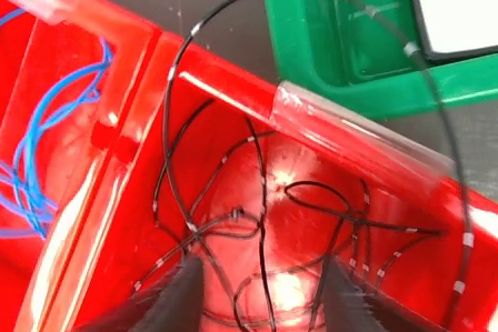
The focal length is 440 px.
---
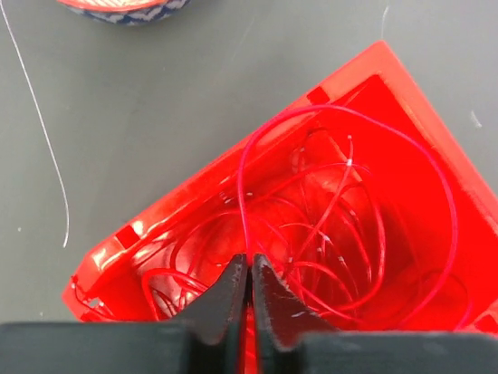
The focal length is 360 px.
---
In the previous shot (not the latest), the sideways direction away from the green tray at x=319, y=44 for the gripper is left.
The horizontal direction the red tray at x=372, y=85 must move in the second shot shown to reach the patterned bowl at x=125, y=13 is left.
